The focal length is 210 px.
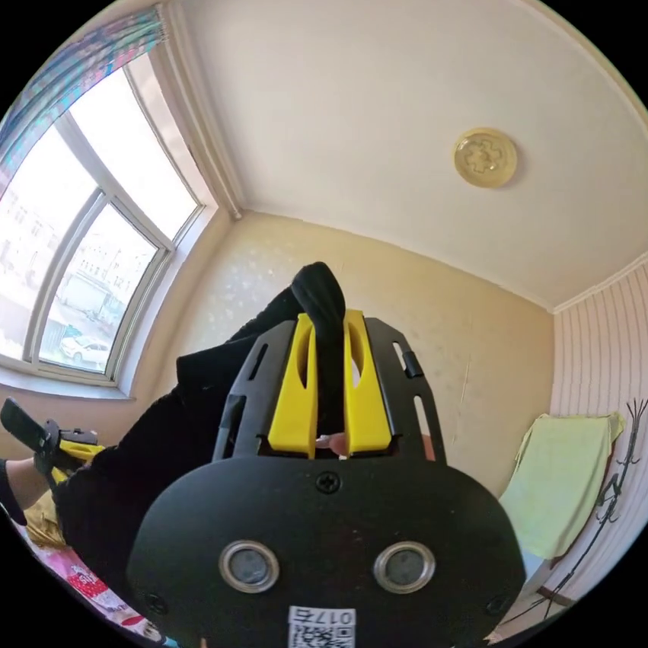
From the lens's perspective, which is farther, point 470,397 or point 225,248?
point 225,248

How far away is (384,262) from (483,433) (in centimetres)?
159.7

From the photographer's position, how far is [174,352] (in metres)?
1.492

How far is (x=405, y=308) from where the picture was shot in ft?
5.161

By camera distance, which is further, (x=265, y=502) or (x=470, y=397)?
(x=470, y=397)

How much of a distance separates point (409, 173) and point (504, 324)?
1438 mm

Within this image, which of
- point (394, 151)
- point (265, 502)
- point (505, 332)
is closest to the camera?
point (265, 502)

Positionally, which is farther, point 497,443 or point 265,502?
point 497,443

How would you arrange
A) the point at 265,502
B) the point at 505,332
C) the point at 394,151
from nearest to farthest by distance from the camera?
the point at 265,502
the point at 394,151
the point at 505,332

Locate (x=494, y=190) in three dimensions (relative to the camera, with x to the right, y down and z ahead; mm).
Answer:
(1090, -841, 921)

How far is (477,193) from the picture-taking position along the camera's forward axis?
1.006m

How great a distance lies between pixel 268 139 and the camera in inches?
48.96

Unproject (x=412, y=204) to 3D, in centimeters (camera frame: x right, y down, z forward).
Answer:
(65.3, -88.0, 134.5)

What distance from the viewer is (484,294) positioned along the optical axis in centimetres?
152.3

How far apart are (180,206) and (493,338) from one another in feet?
9.163

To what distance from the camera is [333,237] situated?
5.965 ft

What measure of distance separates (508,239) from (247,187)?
7.666ft

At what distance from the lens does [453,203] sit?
3.846 feet

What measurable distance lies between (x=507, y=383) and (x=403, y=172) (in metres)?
1.780

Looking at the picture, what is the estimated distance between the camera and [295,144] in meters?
1.232

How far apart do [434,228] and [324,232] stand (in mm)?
962

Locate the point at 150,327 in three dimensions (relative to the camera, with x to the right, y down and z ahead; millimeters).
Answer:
(-1347, 39, 1333)

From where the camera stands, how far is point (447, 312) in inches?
59.76
